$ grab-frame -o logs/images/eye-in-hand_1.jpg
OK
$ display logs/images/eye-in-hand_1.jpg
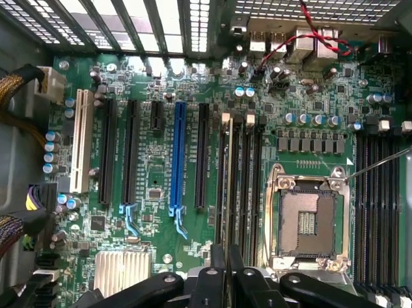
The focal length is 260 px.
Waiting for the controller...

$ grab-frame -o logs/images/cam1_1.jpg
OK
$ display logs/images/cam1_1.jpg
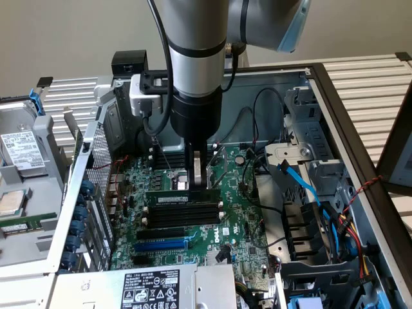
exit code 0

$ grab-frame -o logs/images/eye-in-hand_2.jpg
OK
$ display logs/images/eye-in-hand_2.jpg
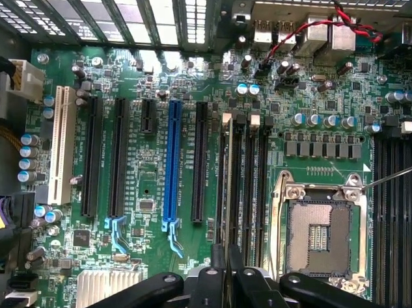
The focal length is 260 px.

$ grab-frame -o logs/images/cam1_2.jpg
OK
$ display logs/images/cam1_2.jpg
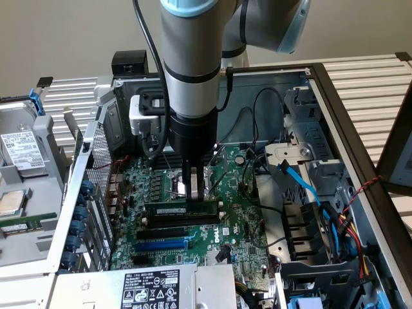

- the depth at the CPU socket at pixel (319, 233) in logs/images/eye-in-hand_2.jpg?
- Approx. 200 mm.
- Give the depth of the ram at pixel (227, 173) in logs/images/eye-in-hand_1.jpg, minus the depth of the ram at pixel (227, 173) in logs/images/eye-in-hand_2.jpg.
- 39 mm.
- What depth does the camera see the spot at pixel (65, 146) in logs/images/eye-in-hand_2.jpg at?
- Approx. 184 mm.
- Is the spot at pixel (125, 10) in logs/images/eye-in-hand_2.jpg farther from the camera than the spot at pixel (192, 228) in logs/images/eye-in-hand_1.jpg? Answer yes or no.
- No.
